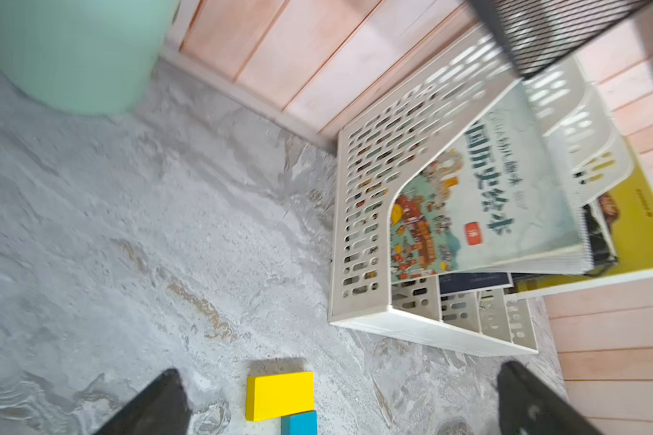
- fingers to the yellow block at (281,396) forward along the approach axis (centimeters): 11.2
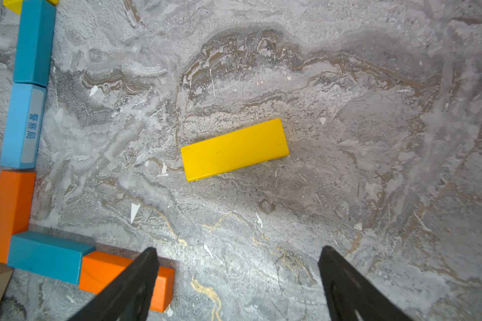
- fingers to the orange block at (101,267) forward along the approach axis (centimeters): 4.8
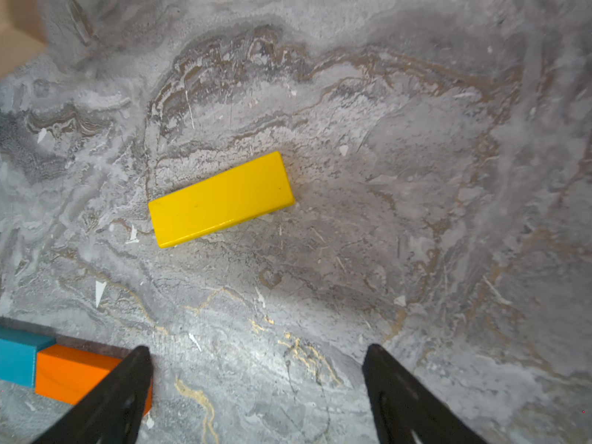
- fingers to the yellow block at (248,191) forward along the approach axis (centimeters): 7.6
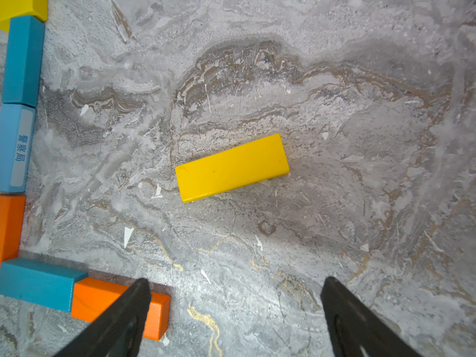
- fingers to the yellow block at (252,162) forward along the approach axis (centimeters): 8.4
